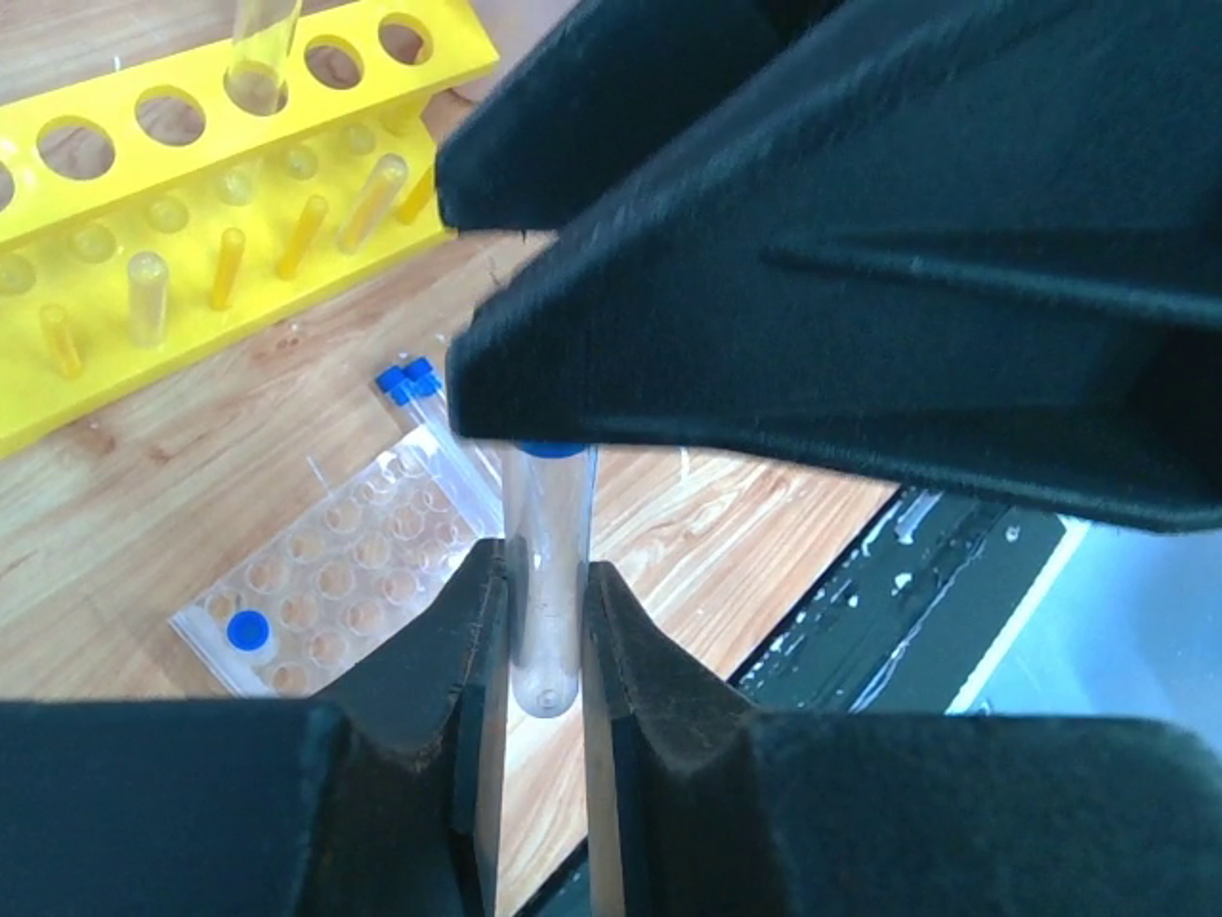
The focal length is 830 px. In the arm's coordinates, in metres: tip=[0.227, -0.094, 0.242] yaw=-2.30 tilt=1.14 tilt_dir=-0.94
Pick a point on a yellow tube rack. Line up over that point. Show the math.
Yellow tube rack: pixel (4, 281)
Spot straight below the gripper: (330, 614)
Gap right in the picture: about -0.135 m
Gap up in the picture: about 0.119 m
Picture right, in the arm's axes = (cos(yaw), sin(yaw)) = (cos(-2.30), sin(-2.30)) = (-0.666, -0.746)
Picture up, in the arm's axes = (-sin(yaw), cos(yaw)) = (0.746, -0.666)
Move = gap right * picture right + gap up * picture up = -0.135 * (-0.666, -0.746) + 0.119 * (0.746, -0.666) = (0.179, 0.021) m
New position = tip + move = (0.227, -0.094) + (0.179, 0.021) = (0.406, -0.073) m
Distance to move = sqrt(0.179^2 + 0.021^2) = 0.180 m
Lined up to begin with (within 0.02 m)? 0.180 >= 0.02, so no
